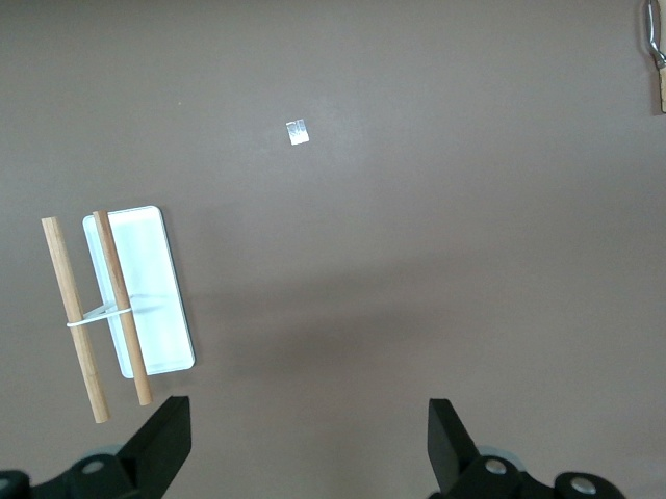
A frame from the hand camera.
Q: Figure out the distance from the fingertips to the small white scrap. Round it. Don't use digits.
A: forty-five centimetres
